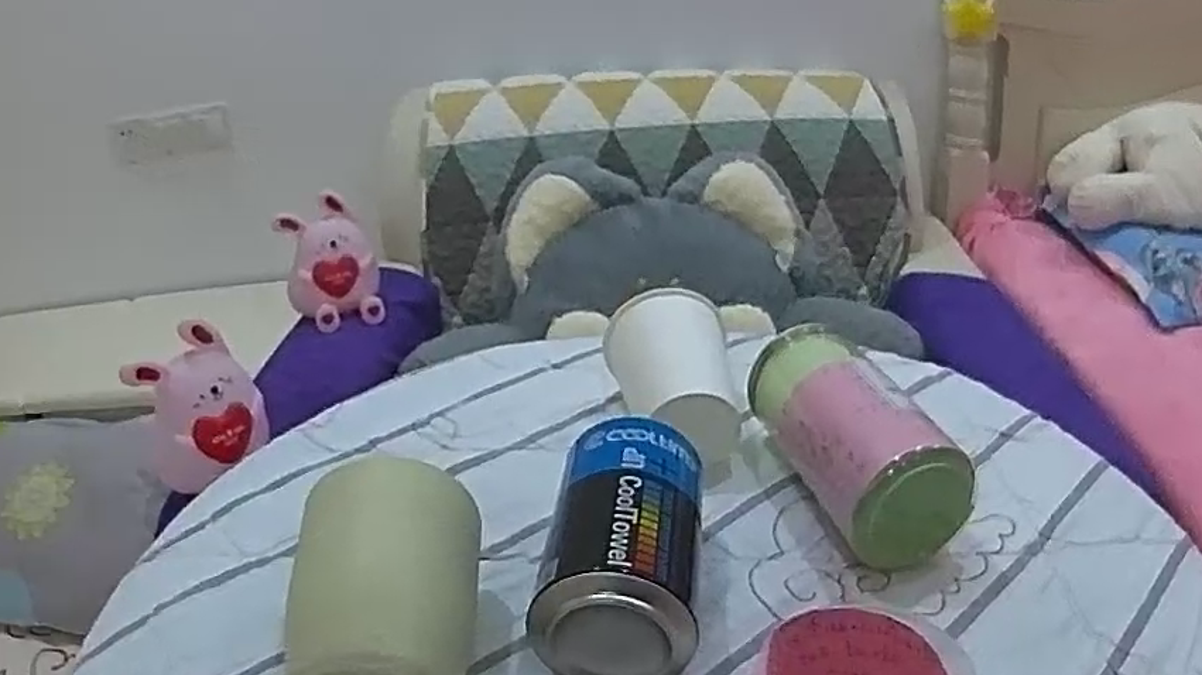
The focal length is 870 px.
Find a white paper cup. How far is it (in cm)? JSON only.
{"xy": [674, 374], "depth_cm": 44.1}
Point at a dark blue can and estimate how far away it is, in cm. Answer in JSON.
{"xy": [625, 555], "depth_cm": 31.3}
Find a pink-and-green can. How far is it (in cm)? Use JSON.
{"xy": [862, 463], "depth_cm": 35.9}
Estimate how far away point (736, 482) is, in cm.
44.4
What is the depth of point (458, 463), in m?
0.478
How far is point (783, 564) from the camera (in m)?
0.386
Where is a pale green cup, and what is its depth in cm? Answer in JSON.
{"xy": [382, 614], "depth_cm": 29.6}
